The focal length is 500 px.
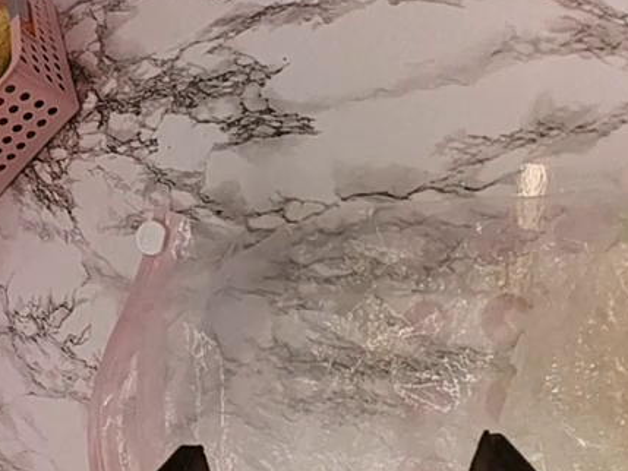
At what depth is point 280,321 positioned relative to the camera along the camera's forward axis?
277mm

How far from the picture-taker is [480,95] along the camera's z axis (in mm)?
263

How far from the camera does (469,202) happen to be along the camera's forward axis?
0.25 m

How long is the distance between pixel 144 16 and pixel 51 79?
0.10 metres

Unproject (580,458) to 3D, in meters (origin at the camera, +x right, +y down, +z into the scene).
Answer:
(0.095, 0.082, 0.153)

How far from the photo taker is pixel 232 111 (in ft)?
1.06

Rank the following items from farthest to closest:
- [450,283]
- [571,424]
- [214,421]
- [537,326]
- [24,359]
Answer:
[24,359], [214,421], [450,283], [537,326], [571,424]

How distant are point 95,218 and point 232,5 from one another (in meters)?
0.19

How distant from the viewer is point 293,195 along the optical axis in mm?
292

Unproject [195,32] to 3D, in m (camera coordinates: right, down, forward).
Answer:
(-0.092, -0.154, 0.359)

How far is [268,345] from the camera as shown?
27.6 centimetres

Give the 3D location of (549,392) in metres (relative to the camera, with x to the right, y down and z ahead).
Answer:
(0.084, 0.058, 0.163)

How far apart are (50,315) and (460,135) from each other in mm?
316

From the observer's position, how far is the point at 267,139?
308 mm

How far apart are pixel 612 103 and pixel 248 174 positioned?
217mm

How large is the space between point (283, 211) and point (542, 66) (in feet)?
0.56

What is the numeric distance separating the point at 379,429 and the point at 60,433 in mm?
237

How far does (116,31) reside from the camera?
40.1 cm

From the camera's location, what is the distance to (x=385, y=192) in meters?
0.27

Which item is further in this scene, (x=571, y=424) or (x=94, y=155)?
(x=94, y=155)

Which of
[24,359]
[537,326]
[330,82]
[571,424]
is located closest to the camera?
[571,424]

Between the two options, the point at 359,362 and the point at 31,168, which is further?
the point at 31,168

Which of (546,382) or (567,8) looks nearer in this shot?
(546,382)
